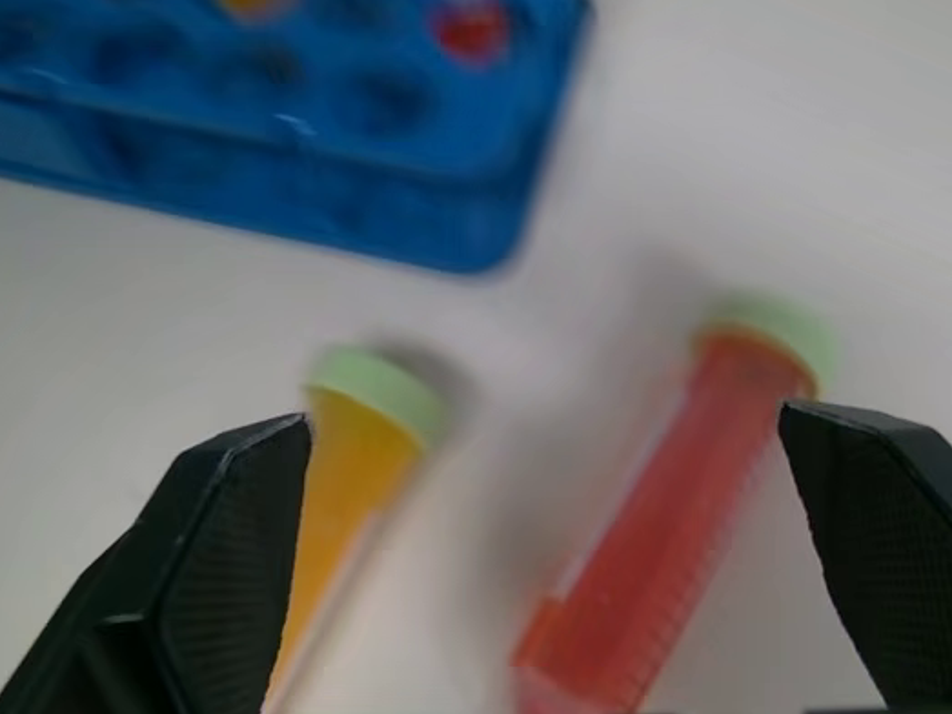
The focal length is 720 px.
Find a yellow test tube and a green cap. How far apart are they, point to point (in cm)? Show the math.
Yellow test tube: pixel (379, 418), depth ≈ 16.6 cm
Green cap: pixel (350, 372), depth ≈ 17.1 cm
Difference in the image plane ≈ 1.3 cm
Depth difference = 17.1 - 16.6 = 0.5 cm
Total distance = √(difference in the image plane² + depth difference²) = √(1.3² + 0.5²) = 1.4 cm
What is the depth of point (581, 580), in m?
0.15
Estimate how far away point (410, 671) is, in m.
0.16
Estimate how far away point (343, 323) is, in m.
0.20
